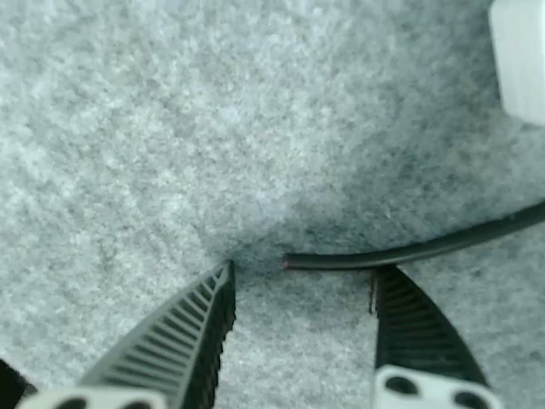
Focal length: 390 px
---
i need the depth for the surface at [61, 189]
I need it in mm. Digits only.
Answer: 146
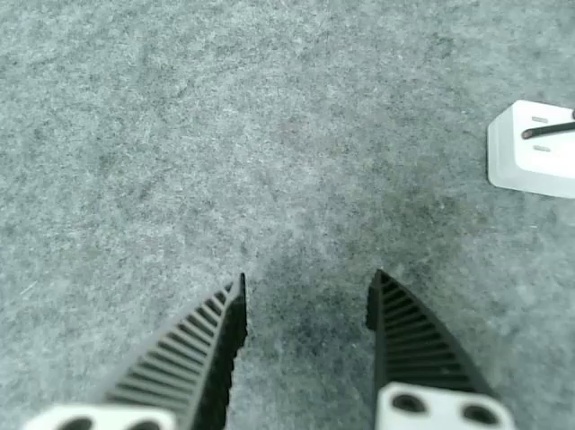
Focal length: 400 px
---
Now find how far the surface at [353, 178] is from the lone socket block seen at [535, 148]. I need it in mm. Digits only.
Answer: 66
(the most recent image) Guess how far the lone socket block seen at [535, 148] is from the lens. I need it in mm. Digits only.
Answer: 148
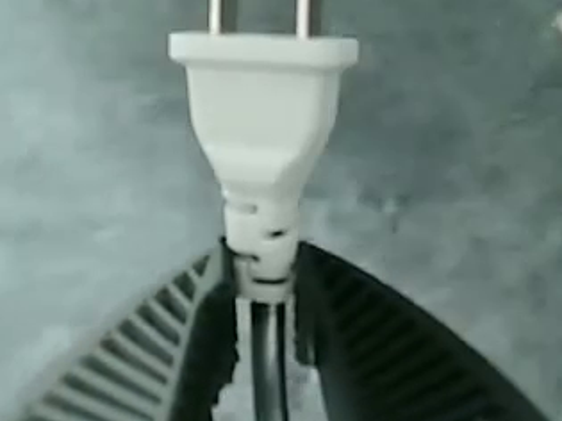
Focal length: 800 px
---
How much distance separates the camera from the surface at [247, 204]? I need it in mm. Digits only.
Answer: 119
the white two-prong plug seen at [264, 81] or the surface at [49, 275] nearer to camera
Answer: white two-prong plug seen at [264, 81]
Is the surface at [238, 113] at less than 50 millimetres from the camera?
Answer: Nope.
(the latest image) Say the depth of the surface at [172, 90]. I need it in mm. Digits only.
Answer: 148
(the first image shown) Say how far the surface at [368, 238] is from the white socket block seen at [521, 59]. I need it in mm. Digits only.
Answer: 79
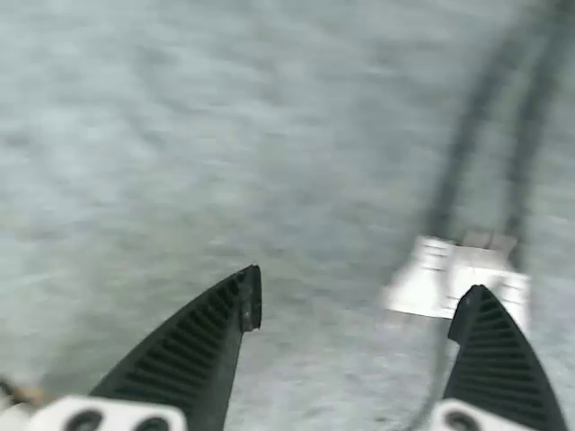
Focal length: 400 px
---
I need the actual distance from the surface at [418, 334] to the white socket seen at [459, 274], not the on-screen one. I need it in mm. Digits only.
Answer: 42
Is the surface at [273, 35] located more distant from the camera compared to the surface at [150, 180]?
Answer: Nope.
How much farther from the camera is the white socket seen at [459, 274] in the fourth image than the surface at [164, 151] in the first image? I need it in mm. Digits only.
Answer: 58
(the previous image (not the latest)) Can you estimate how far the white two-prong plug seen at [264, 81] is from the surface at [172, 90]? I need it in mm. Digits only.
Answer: 44
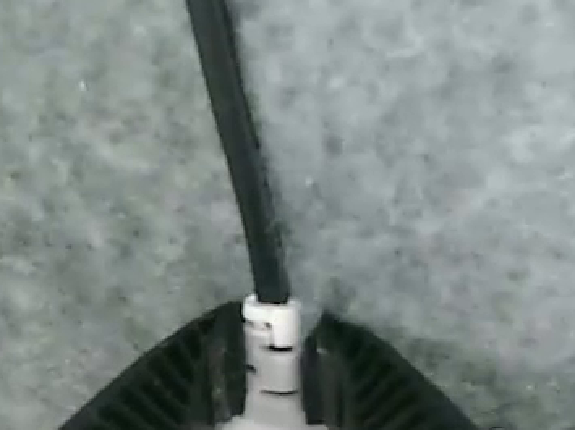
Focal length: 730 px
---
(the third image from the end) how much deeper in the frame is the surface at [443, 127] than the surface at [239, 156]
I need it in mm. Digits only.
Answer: 24
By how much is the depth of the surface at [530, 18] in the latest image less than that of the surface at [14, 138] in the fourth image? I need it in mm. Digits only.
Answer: 94
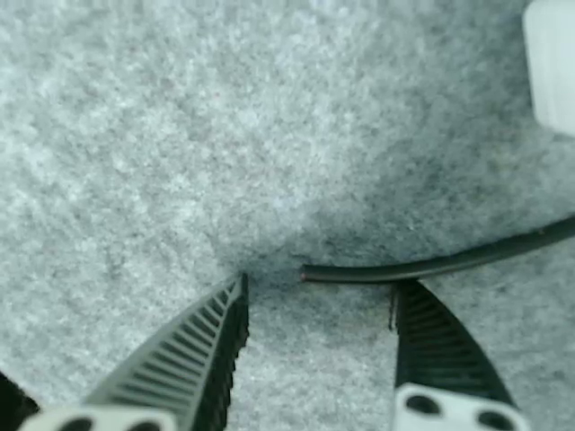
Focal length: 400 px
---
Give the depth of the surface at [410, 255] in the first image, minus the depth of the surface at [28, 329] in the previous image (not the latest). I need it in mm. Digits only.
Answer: 26
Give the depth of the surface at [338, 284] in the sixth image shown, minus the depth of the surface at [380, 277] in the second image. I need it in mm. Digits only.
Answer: 41
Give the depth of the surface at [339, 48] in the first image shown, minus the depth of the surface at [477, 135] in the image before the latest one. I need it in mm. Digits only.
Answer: 37
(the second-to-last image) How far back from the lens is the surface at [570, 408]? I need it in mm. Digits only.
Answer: 99
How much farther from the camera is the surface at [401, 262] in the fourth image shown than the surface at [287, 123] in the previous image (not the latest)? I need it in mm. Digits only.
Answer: 102
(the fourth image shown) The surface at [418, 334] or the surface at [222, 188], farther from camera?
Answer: surface at [418, 334]
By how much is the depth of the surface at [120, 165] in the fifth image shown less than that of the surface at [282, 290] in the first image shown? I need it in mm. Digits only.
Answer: 64
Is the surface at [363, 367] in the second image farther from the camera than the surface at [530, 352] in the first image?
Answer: Nope.
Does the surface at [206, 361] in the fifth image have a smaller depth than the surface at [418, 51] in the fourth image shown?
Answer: Yep.
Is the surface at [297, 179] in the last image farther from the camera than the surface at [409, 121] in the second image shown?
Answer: Nope.
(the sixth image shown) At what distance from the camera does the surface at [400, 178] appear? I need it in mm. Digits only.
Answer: 143
